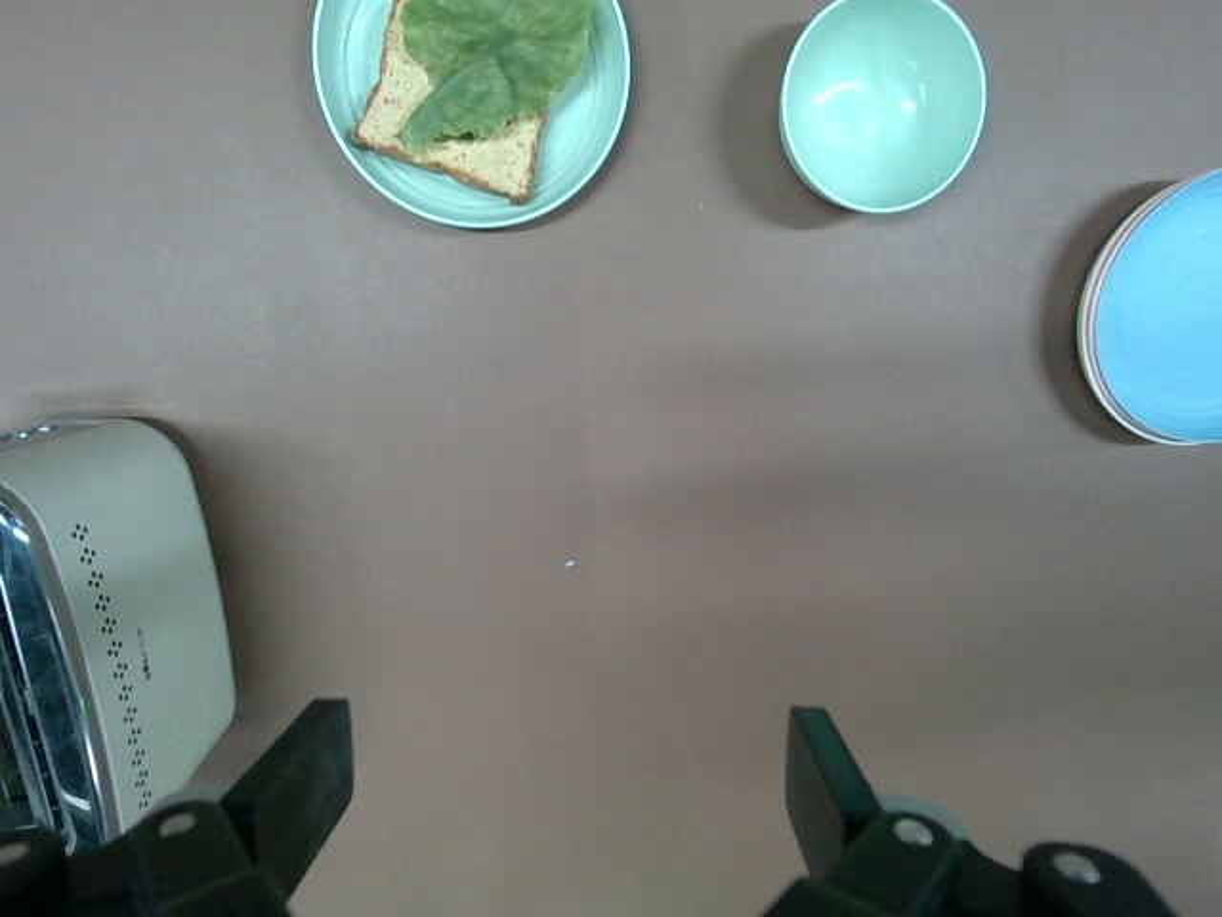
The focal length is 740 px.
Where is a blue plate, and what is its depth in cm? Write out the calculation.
Pixel: (1167, 304)
Edge pixels: (1149, 199), (1149, 440)
Apparent size = 440 - 199 = 241 px
True size: about 17.5 cm
Distance = focal length * true size / apparent size = 740 * 17.5 / 241 = 53.7 cm
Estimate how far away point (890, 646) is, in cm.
59.8
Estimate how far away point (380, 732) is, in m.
0.572
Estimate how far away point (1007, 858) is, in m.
0.650
